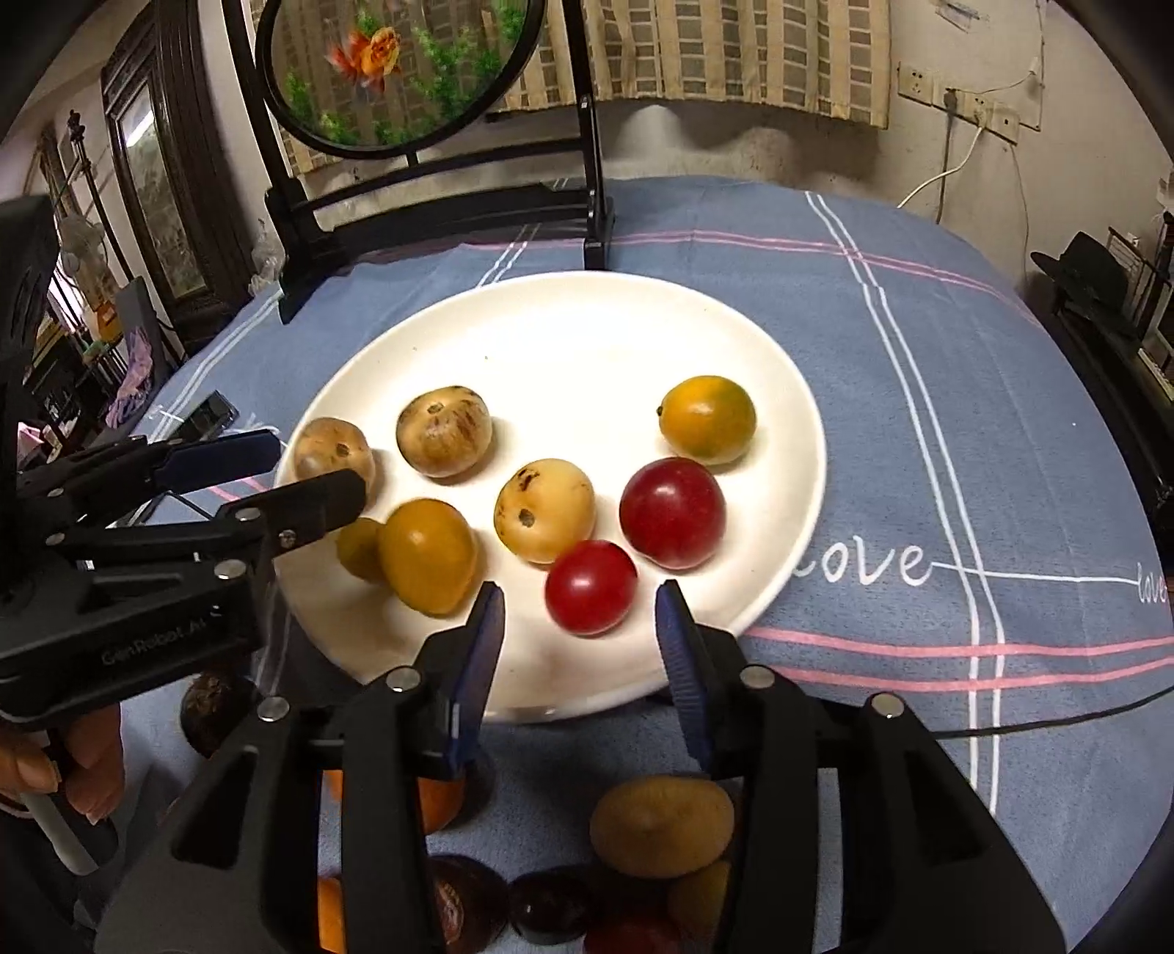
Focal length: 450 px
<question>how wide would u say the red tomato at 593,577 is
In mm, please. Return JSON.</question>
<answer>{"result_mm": 32}</answer>
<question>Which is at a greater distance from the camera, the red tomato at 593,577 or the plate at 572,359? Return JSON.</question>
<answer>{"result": "plate"}</answer>
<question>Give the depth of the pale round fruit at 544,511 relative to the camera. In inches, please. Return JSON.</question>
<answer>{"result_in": 6.0}</answer>
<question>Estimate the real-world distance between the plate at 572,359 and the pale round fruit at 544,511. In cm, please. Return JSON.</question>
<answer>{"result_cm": 12.8}</answer>
